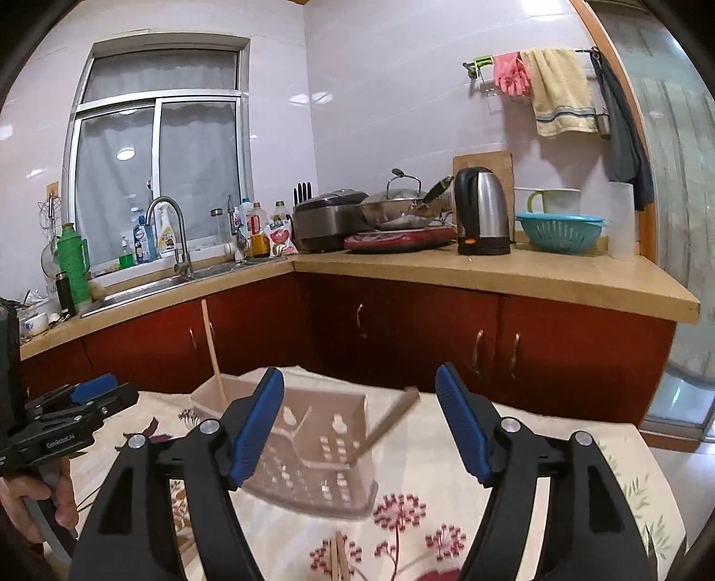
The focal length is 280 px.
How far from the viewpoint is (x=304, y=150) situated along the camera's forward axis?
1.53 m

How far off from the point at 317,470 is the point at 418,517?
0.433 feet

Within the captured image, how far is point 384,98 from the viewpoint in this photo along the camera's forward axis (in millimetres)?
1095

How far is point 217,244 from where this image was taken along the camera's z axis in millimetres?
1321

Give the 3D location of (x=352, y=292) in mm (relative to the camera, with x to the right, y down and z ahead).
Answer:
(-18, -25, 776)

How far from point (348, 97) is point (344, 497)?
1699mm

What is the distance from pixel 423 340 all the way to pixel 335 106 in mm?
1476

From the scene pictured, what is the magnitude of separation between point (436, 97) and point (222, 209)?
119.5 cm

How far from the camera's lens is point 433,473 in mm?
282

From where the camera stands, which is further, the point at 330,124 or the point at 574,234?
the point at 330,124

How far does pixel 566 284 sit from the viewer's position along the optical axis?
35.9 centimetres

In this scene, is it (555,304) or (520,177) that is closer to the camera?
(555,304)

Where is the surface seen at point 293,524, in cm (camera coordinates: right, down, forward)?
(-7.3, 24.8, 22.3)

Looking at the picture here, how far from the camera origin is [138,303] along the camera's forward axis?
1.940 feet

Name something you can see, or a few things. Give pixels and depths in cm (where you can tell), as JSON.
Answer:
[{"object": "upright chopstick", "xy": [212, 352]}, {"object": "holder", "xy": [312, 460]}, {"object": "sink", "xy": [148, 286]}, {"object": "L-shaped counter", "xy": [491, 272], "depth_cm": 46.3}]

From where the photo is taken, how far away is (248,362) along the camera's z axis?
874 mm

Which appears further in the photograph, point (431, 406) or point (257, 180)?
point (257, 180)

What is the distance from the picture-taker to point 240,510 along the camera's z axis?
23.6 centimetres
